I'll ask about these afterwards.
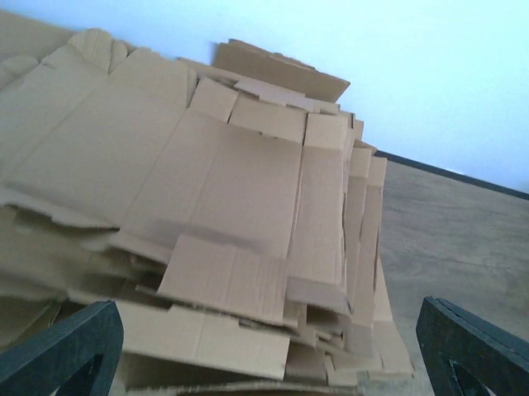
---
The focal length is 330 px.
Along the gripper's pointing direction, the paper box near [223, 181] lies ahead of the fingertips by 23.0 centimetres.
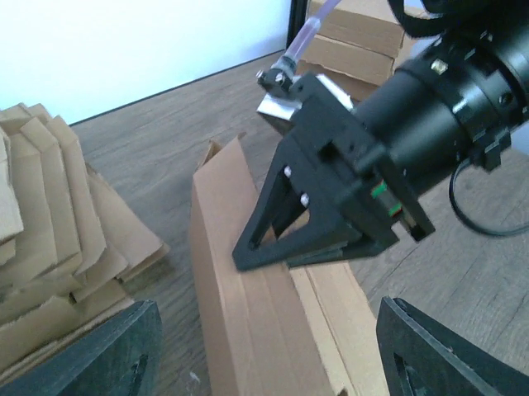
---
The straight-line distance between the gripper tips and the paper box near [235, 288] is 8.9 centimetres.
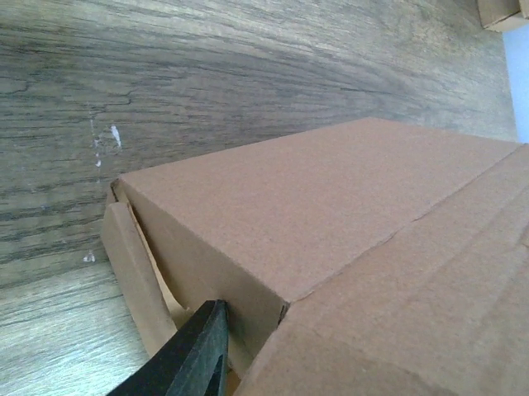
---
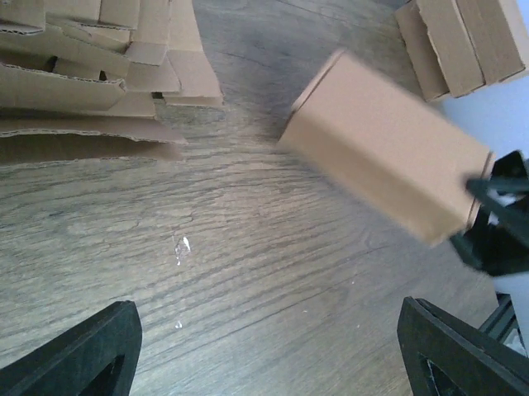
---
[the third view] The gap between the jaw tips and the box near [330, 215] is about 3.6 centimetres.
